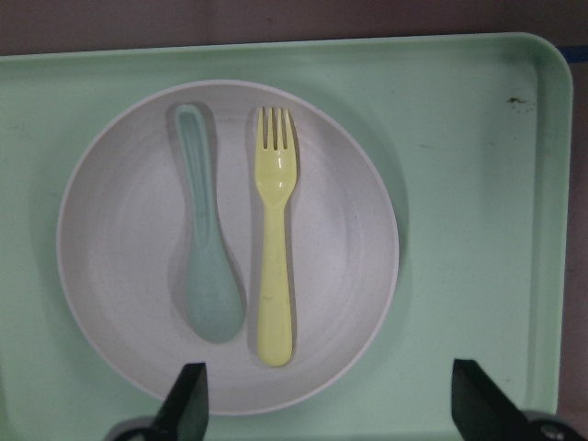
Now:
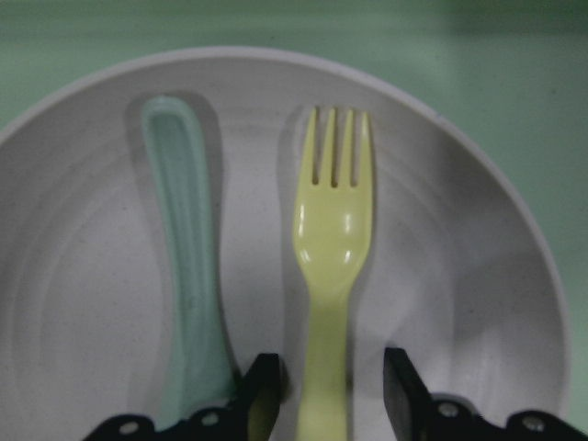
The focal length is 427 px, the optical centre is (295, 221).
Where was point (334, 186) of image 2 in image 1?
[275, 148]
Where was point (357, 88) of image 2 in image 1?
[280, 97]
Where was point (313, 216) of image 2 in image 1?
[265, 165]
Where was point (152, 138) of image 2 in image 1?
[179, 126]
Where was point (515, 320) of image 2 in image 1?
[373, 217]
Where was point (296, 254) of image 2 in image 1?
[256, 186]
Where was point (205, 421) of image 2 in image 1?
on the gripper
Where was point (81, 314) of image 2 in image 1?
[142, 224]
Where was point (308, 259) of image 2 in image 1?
[262, 187]
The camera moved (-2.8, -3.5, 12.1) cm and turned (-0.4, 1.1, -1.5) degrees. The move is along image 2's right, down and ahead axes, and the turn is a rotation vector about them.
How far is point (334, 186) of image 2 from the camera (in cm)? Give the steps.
In image 1: (275, 148)
Lens distortion: small
Corrected for the turn = (275, 148) rotated by (0.4, -1.1, 1.5) degrees = (269, 144)
Parallax in x = 269 - 334 = -65 px
Pixels from centre = 269 - 295 = -26 px
Depth = (focal length · move right - pixels from centre · move ahead) / parallax = (427 · (-2.8) - (-26) · 12.1) / (-65) = (-1195.6 - (-314.6)) / (-65) = -881 / (-65) = 13.6 cm
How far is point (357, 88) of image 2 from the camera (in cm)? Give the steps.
In image 1: (280, 97)
Lens distortion: small
Corrected for the turn = (280, 97) rotated by (0.4, -1.1, 1.5) degrees = (275, 93)
Parallax in x = 275 - 357 = -82 px
Pixels from centre = 275 - 295 = -20 px
Depth = (focal length · move right - pixels from centre · move ahead) / parallax = (427 · (-2.8) - (-20) · 12.1) / (-82) = (-1195.6 - (-242)) / (-82) = -953.6 / (-82) = 11.6 cm
